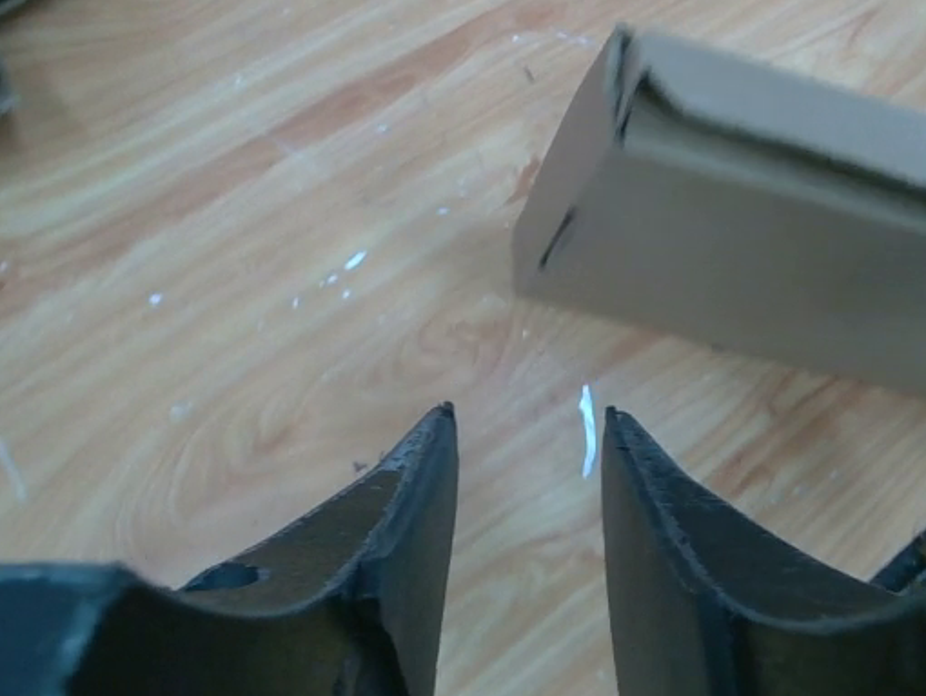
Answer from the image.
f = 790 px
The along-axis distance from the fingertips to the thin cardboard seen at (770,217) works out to 6.4 cm.
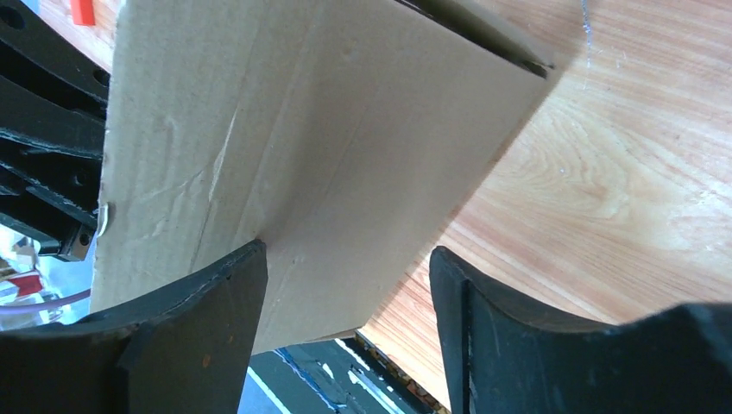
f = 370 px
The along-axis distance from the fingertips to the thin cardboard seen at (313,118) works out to 2.2 cm.
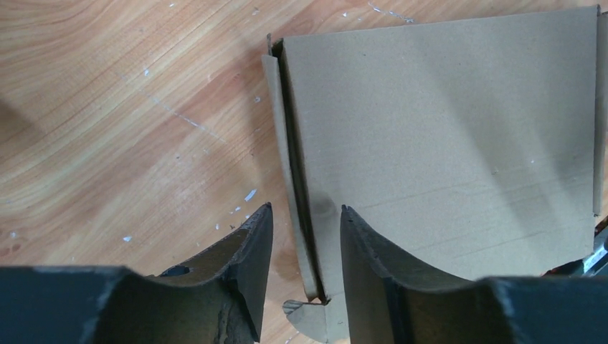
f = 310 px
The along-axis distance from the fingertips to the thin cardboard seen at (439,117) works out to 4.8 cm.
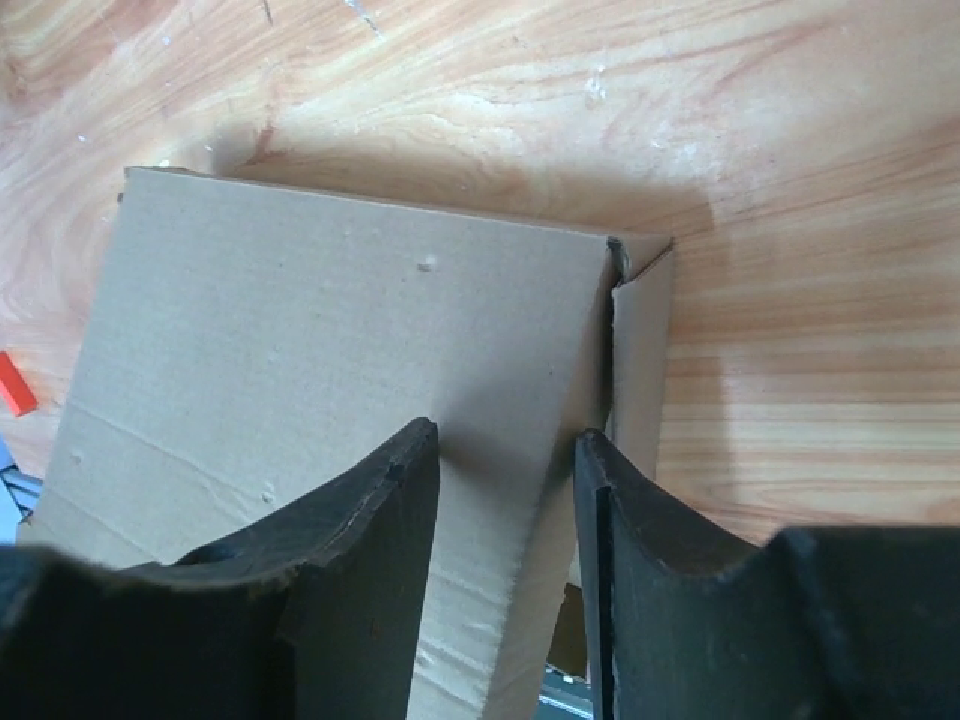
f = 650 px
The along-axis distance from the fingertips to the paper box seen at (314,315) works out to 3.8 cm.
